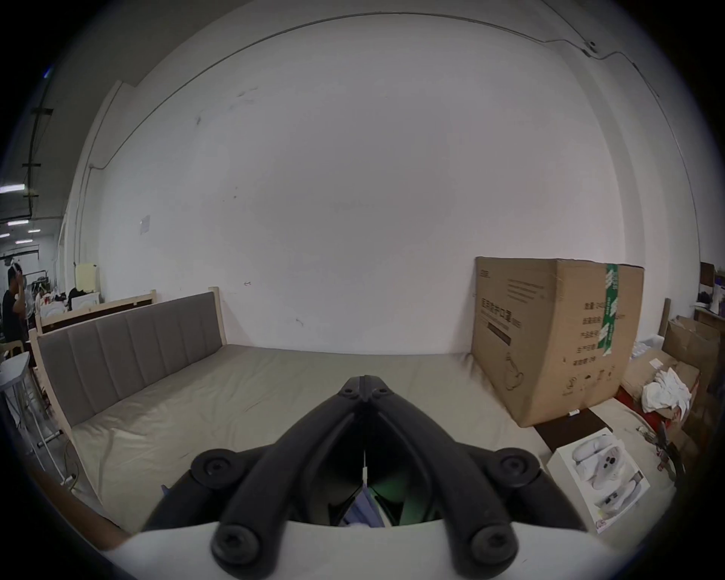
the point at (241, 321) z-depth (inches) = 47.3
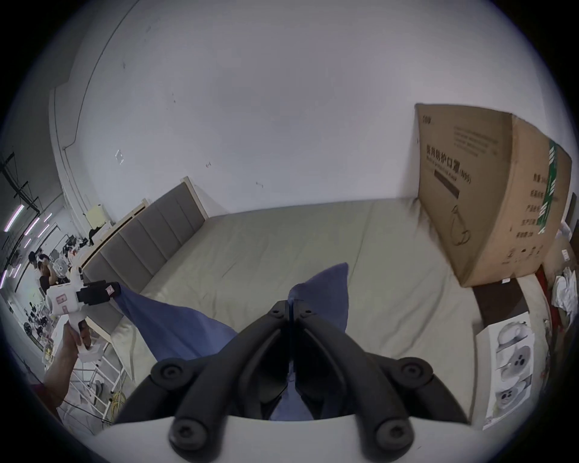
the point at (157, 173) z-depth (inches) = 47.3
